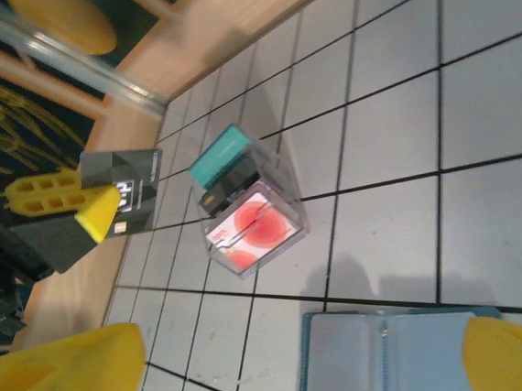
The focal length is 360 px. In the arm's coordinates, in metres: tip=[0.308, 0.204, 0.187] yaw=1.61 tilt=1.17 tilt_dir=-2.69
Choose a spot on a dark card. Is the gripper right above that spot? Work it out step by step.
Dark card: at (128, 180)
Going straight down, the gripper lands at: (515, 381)
Gap right in the image: about -0.167 m
Gap up in the image: about 0.135 m
Image right, in the arm's axes = (cos(yaw), sin(yaw)) = (cos(1.61), sin(1.61)) = (-0.039, 0.999)
Image up, in the arm's axes = (-sin(yaw), cos(yaw)) = (-0.999, -0.039)
Move = gap right * image right + gap up * image up = -0.167 * (-0.039, 0.999) + 0.135 * (-0.999, -0.039) = (-0.128, -0.172) m
New position = tip + move = (0.308, 0.204) + (-0.128, -0.172) = (0.180, 0.032) m
Length of the move = sqrt((-0.128)^2 + (-0.172)^2) = 0.214 m
Lined up (within 0.02 m)? 0.214 >= 0.02, so no
